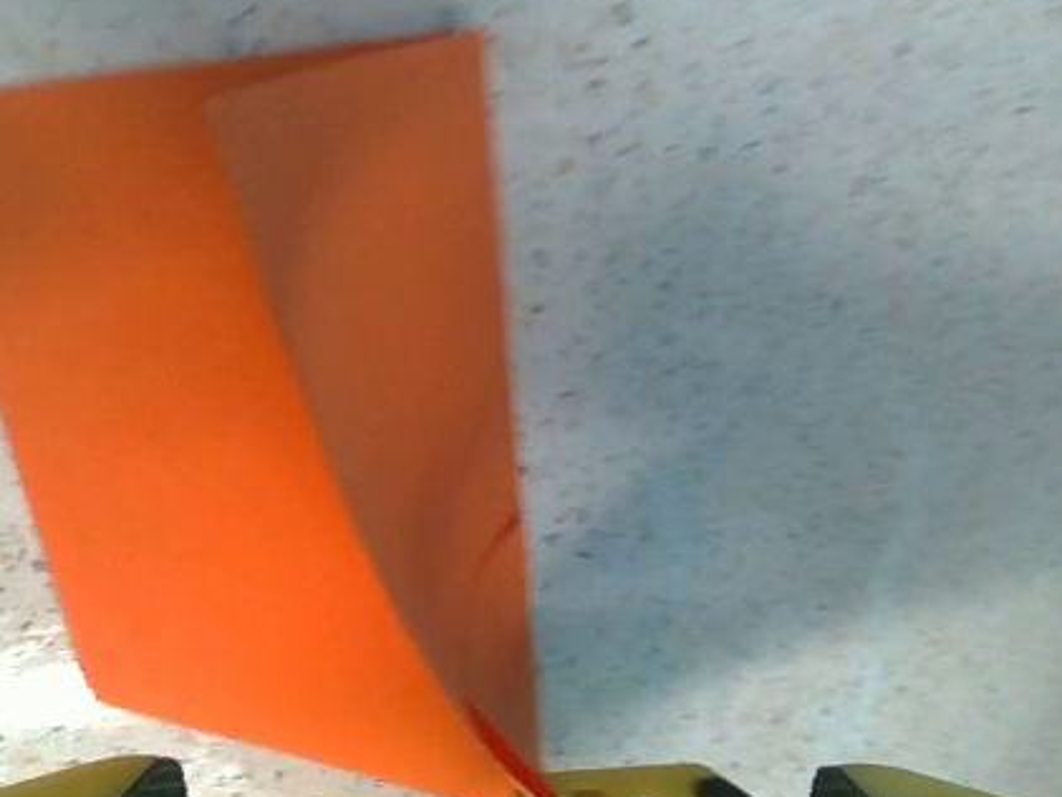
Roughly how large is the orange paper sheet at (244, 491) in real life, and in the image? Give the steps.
Real size ≈ 12.5 cm
Endpoints: (194, 67), (274, 744)
Size in the image = sqrt((274 - 194)^2 + (744 - 67)^2) = 682 px
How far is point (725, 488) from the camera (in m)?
0.26
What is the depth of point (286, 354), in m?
0.17
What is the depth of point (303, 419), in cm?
17.7
